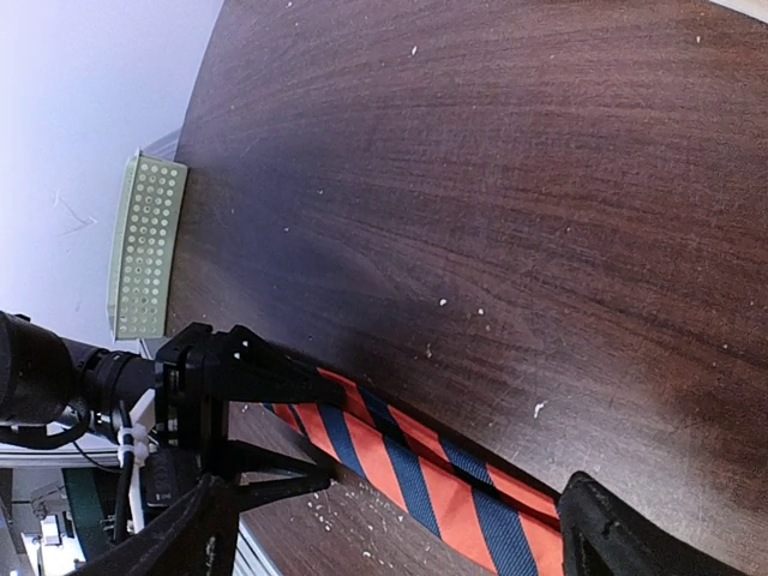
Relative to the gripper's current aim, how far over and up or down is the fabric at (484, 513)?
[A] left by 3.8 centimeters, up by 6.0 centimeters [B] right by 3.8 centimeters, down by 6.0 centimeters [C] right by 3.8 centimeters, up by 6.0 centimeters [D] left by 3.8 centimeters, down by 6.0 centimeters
B

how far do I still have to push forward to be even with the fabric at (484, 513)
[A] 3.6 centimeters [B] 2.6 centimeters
A

